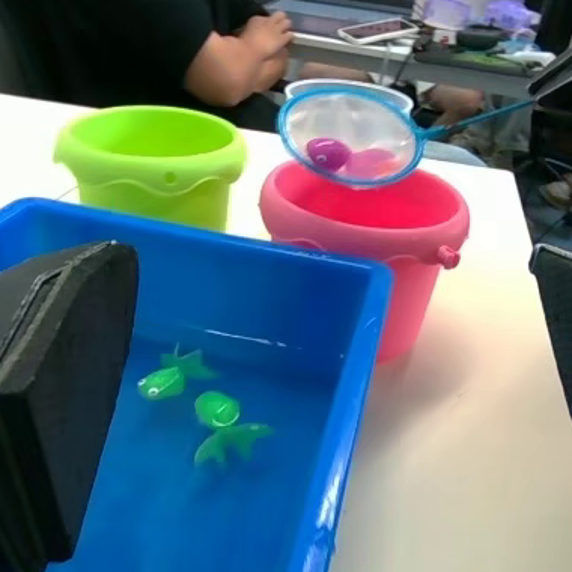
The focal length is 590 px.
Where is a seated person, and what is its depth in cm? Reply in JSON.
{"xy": [170, 15], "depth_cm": 90.7}
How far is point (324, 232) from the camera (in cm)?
28.6
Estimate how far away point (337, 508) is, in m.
0.165
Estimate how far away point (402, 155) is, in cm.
31.8
